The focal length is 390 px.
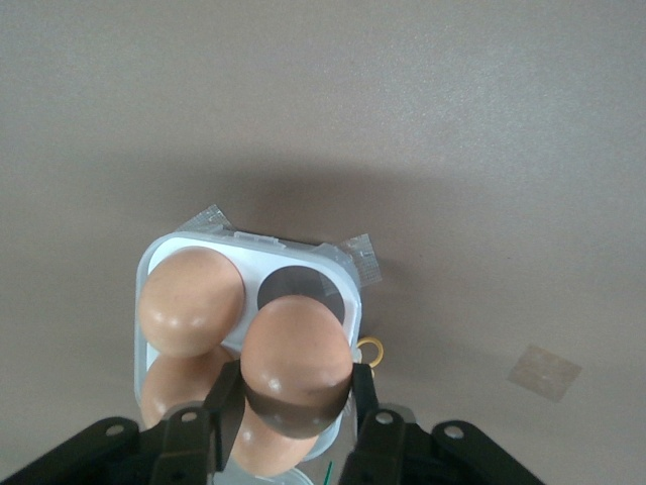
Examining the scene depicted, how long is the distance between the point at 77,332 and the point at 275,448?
0.154 metres

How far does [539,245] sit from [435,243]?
0.157 feet

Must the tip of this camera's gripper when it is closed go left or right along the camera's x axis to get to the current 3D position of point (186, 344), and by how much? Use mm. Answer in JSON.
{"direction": "left", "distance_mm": 44}

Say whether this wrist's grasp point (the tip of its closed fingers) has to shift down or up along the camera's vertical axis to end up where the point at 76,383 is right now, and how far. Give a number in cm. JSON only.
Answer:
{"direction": "down", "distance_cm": 2.6}

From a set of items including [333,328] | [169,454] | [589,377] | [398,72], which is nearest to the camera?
[169,454]

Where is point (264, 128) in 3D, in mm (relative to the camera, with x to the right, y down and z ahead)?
(-29, -55, 188)

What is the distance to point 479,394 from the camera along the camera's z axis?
204 millimetres

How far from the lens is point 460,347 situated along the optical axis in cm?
20.0

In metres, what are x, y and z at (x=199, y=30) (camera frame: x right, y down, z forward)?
(-0.059, -0.100, 0.181)

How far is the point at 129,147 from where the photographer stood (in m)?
0.199

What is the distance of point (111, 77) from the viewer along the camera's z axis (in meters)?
0.192

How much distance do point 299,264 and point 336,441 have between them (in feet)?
0.390

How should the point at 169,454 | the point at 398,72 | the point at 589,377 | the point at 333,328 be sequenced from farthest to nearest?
the point at 589,377 > the point at 398,72 > the point at 333,328 > the point at 169,454

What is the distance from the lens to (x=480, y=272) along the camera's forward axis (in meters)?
0.190

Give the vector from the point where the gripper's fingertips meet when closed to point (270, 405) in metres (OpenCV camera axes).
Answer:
(-0.008, -0.004, -0.029)

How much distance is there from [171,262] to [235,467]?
123 mm

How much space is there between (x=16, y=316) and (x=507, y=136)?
0.289m

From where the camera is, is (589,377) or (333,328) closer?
(333,328)

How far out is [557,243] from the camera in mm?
182

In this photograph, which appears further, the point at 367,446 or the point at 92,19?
the point at 92,19

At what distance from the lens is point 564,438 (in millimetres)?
204

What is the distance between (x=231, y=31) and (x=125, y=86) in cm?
6.1

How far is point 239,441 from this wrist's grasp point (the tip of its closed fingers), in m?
0.031

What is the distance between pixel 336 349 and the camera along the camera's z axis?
14.4cm

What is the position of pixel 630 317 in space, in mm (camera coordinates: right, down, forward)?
(146, 35, 185)

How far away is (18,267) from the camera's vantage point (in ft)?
0.738
